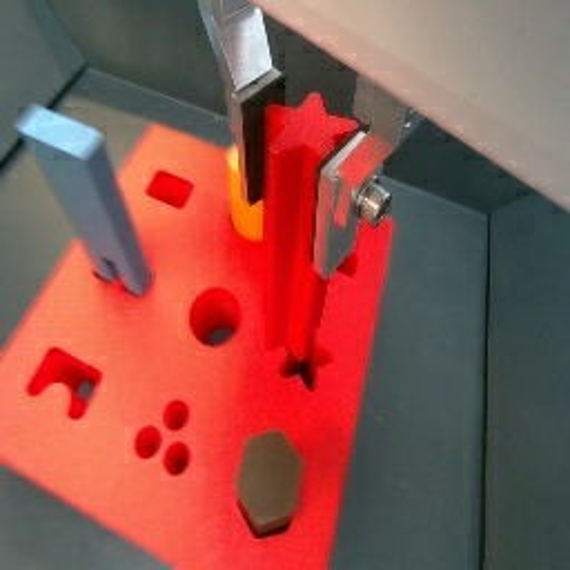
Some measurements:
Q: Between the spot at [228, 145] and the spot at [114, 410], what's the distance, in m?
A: 0.248m
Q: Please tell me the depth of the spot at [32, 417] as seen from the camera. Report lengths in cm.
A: 21.4cm
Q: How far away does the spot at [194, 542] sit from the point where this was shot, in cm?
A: 19.3cm
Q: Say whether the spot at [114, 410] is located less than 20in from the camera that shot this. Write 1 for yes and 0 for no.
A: 1
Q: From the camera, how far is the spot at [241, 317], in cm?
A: 24.9cm
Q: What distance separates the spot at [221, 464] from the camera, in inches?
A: 8.2in
